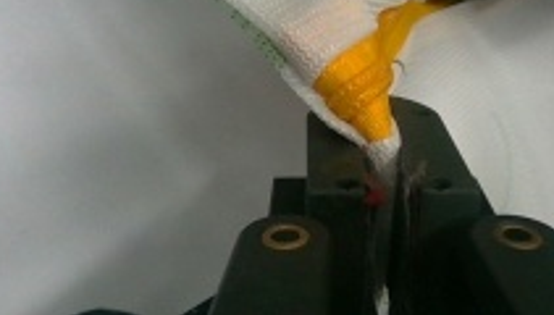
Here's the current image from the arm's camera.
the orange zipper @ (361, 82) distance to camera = 9.2 centimeters
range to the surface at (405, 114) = 10.6 centimeters
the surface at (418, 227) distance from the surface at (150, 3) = 10.3 centimeters
